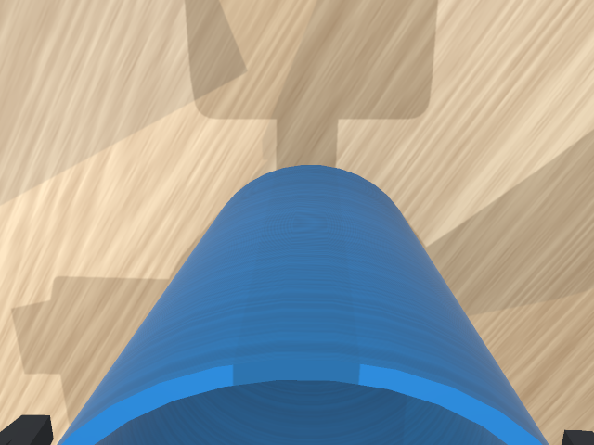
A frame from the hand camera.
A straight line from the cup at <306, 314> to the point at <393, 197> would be 9.0 centimetres long.
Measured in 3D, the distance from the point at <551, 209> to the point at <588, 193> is 1.0 centimetres.
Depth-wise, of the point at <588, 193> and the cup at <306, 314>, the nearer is the cup at <306, 314>.
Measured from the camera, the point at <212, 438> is 14.7 centimetres away.
